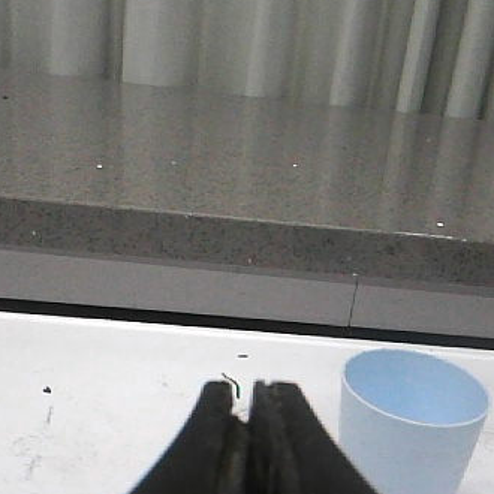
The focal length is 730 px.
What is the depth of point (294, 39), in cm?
115.9
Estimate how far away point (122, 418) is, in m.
0.467
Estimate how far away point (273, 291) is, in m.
0.598
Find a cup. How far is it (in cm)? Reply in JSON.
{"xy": [410, 437], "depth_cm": 35.2}
